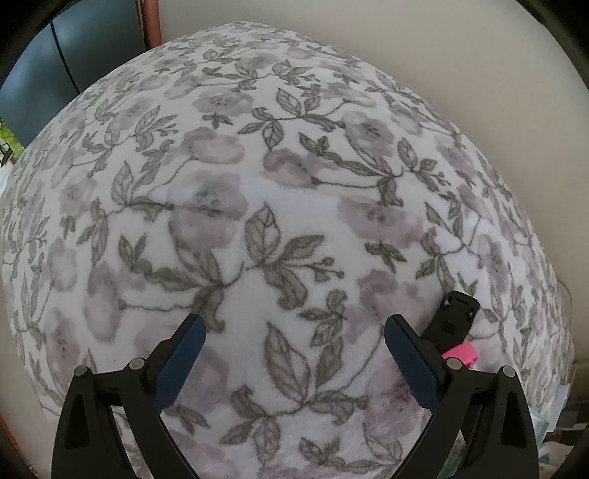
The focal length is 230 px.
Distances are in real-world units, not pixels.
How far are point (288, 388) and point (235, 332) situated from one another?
52 millimetres

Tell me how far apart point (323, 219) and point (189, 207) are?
10.4 cm

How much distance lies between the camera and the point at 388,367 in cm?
14.2

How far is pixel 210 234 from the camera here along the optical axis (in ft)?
0.513

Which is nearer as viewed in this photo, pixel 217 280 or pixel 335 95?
pixel 217 280

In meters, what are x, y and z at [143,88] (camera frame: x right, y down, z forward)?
(-0.225, -0.247, 0.212)

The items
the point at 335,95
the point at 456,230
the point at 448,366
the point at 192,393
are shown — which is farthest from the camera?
the point at 335,95

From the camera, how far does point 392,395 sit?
135mm

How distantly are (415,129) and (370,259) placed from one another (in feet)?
0.668

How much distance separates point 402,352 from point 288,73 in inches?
13.12

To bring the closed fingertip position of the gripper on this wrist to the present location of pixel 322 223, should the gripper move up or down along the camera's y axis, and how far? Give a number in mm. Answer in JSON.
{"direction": "up", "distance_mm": 57}

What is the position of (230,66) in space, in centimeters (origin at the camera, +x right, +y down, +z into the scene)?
(-9.2, -27.1, 23.6)

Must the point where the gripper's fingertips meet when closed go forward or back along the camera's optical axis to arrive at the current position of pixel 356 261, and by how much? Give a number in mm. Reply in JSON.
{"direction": "forward", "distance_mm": 33}

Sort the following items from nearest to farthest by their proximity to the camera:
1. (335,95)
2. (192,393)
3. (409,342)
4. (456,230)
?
(409,342) → (192,393) → (456,230) → (335,95)

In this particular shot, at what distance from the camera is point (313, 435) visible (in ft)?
0.398

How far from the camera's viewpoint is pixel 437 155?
22.0 cm

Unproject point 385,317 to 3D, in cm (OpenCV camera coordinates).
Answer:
(6.9, 4.8, 15.4)

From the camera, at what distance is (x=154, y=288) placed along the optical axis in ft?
0.457

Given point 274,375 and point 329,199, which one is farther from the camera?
point 329,199

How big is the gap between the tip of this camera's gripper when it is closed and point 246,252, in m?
0.054

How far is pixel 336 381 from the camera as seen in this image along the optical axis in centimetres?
13.6

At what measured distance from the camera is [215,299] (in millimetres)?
144

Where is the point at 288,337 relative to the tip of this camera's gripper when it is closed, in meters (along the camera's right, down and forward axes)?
(-0.003, 0.021, 0.012)

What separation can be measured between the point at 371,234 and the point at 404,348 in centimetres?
10.0

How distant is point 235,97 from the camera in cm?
21.1

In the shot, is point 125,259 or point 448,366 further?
point 125,259

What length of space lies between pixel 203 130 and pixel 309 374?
23.2cm
